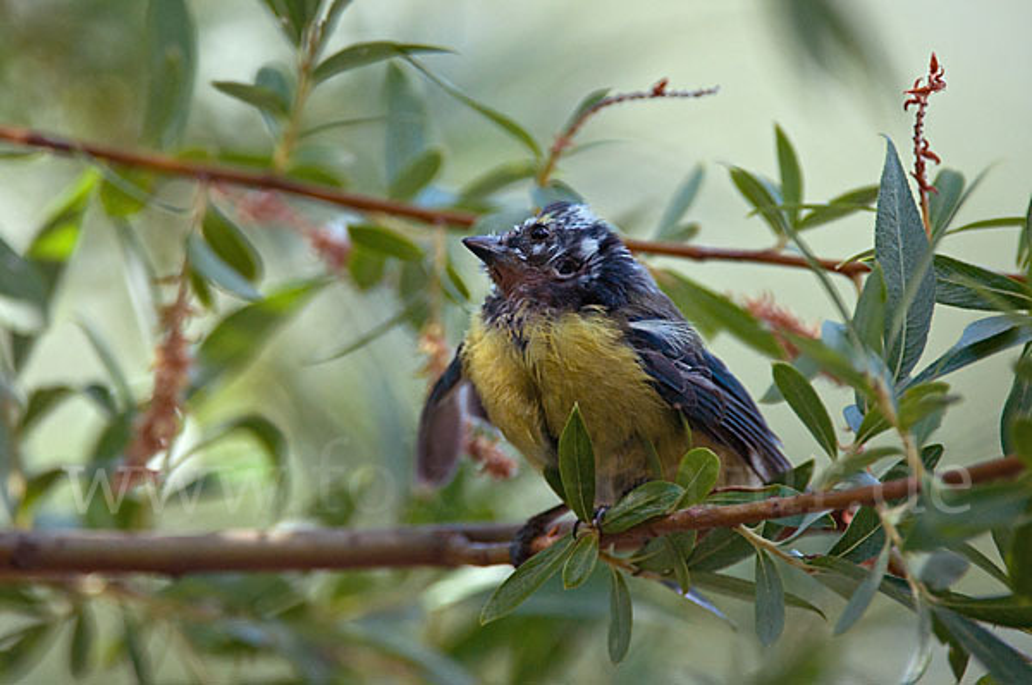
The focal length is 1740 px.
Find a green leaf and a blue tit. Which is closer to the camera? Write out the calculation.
Green leaf: at (903, 269), depth ≈ 25.7 cm
Blue tit: at (592, 365), depth ≈ 31.5 cm
Depths: 25.7 < 31.5
Answer: green leaf
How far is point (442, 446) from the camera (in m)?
0.347
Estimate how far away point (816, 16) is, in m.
0.400
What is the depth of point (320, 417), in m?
0.437
